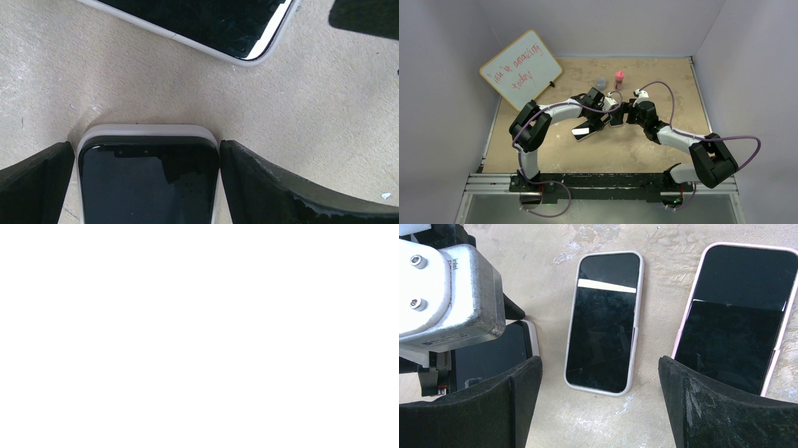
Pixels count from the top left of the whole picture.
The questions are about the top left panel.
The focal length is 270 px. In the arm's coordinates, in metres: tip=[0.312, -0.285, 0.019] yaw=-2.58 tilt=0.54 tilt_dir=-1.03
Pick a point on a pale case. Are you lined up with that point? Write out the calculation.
Pale case: pixel (148, 131)
Spot straight below the gripper: (146, 146)
Offset right in the picture ≈ 0.001 m
Offset up in the picture ≈ 0.010 m
Picture right, in the arm's axes = (cos(yaw), sin(yaw)) = (cos(-2.58), sin(-2.58)) = (-0.846, -0.533)
Picture up, in the arm's axes = (-sin(yaw), cos(yaw)) = (0.533, -0.846)
Move = offset right · picture right + offset up · picture up = 0.001 · (-0.846, -0.533) + 0.010 · (0.533, -0.846) = (0.004, -0.009) m
Goal = tip + move = (0.312, -0.285) + (0.004, -0.009) = (0.316, -0.294) m
Length of the move = √(0.004² + (-0.009)²) = 0.010 m
Lined up (within 0.02 m)? 0.010 < 0.02, so yes
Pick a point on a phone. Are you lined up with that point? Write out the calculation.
Phone: pixel (148, 200)
Spot straight below the gripper: (146, 146)
Offset right in the picture ≈ 0.000 m
Offset up in the picture ≈ -0.027 m
Picture right, in the arm's axes = (cos(yaw), sin(yaw)) = (cos(-2.58), sin(-2.58)) = (-0.846, -0.533)
Picture up, in the arm's axes = (-sin(yaw), cos(yaw)) = (0.533, -0.846)
Move = offset right · picture right + offset up · picture up = 0.000 · (-0.846, -0.533) + (-0.027) · (0.533, -0.846) = (-0.014, 0.023) m
Goal = tip + move = (0.312, -0.285) + (-0.014, 0.023) = (0.298, -0.262) m
Length of the move = √((-0.014)² + 0.023²) = 0.027 m
Lined up (within 0.02 m)? 0.027 ≥ 0.02, so no
